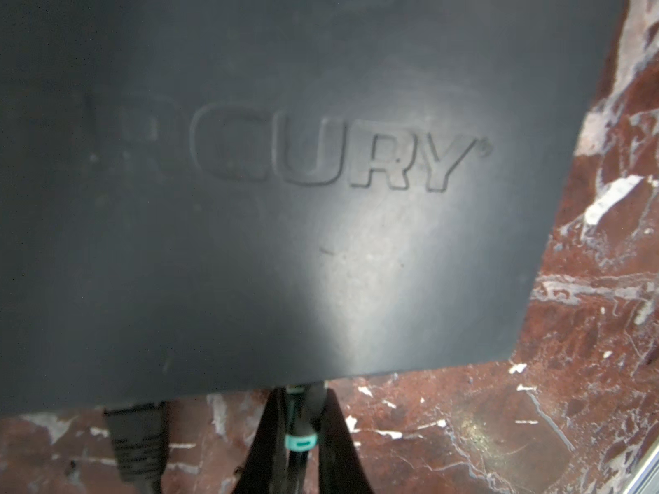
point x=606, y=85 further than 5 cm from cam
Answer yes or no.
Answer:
Yes.
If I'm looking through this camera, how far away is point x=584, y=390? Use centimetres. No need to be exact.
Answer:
15 cm.
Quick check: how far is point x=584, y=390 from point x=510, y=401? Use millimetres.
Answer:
47 mm.
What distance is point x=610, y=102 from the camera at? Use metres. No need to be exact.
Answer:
0.11 m.
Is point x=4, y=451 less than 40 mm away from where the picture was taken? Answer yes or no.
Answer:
No.
